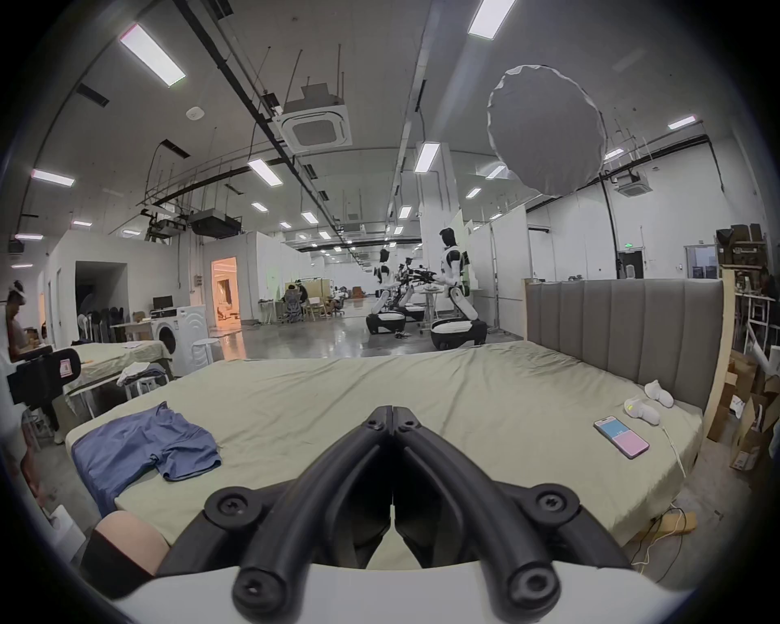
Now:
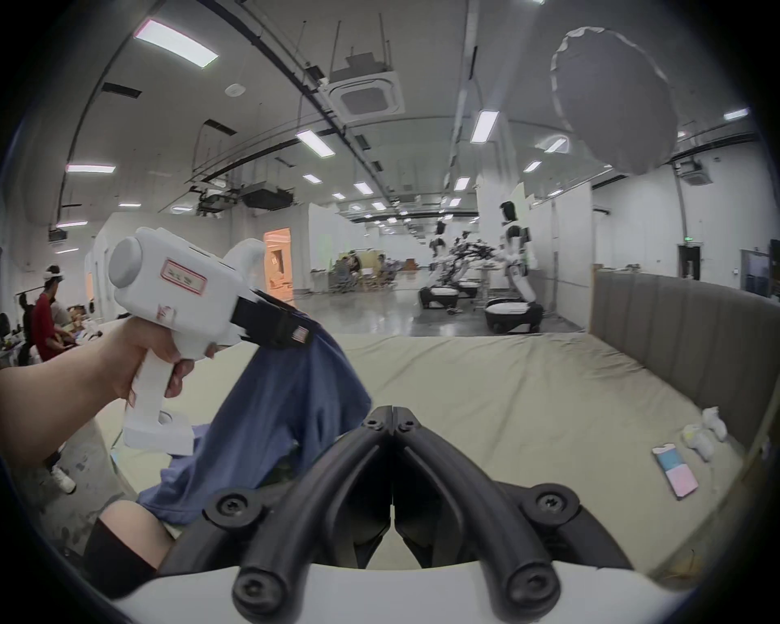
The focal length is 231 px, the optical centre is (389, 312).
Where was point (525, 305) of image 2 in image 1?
[469, 323]
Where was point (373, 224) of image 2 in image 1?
[318, 253]
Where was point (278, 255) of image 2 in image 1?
[225, 285]
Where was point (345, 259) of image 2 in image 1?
[293, 289]
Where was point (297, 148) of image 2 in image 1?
[247, 176]
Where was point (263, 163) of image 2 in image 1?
[213, 190]
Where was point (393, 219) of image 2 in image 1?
[338, 248]
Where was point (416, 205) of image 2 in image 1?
[361, 234]
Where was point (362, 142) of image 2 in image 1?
[310, 171]
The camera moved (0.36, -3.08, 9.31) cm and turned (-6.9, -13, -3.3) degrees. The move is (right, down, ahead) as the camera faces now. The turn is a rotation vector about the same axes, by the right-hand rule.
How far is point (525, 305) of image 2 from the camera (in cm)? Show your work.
Match in image 1: (469, 323)
Lens distortion: too large to triangulate
Depth ≈ 239.0 cm
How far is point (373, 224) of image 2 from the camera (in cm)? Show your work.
Match in image 1: (318, 253)
Lens distortion: small
Without the rotation = (318, 253) rotated by (6.9, 13, 3.3) degrees = (375, 223)
Disparity in x = 375 - 373 = 2 px, too small to triangulate
Depth ≈ 849.9 cm
